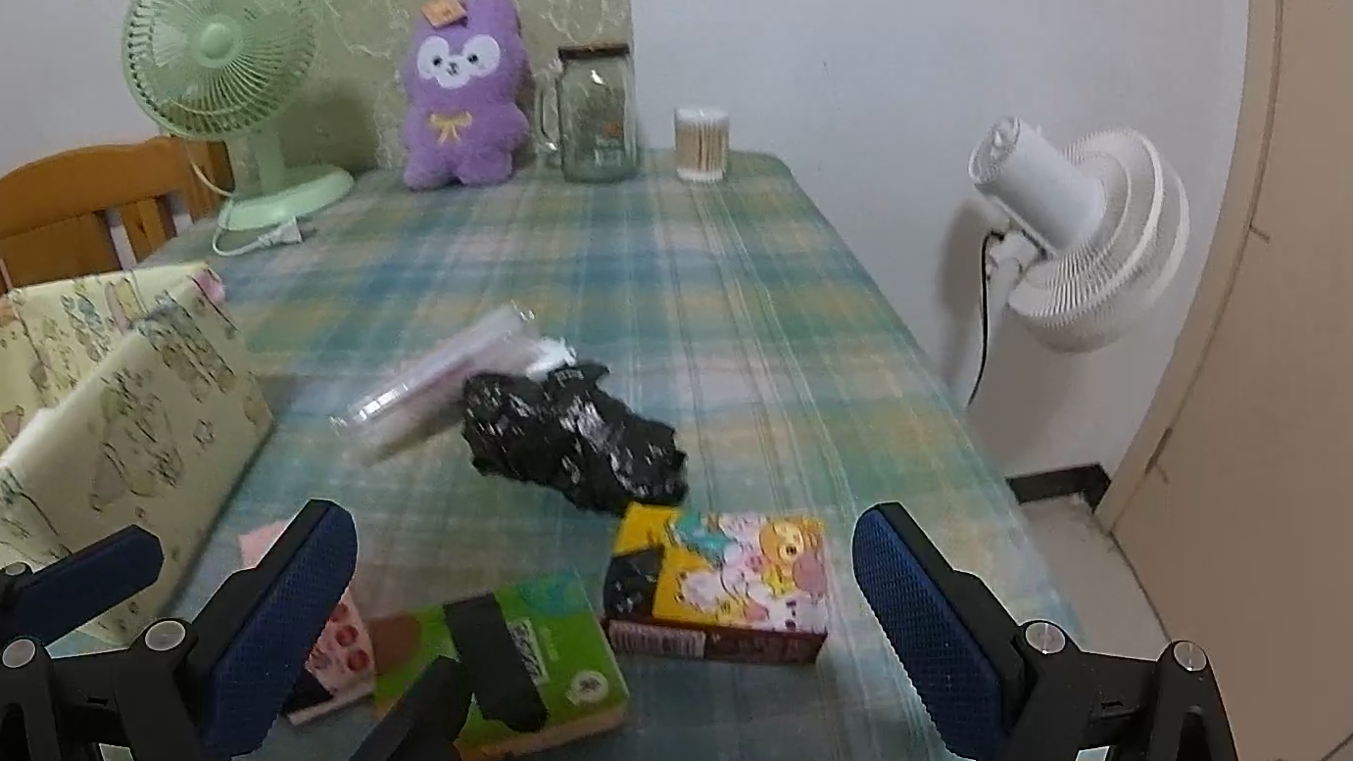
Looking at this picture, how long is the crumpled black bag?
about 8.6 cm
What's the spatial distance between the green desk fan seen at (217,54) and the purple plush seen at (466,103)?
about 26.6 cm
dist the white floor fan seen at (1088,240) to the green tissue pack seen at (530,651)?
about 68.3 cm
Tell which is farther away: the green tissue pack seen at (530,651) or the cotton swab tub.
the cotton swab tub
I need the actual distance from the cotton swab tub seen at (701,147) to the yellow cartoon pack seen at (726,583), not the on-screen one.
about 48.4 cm
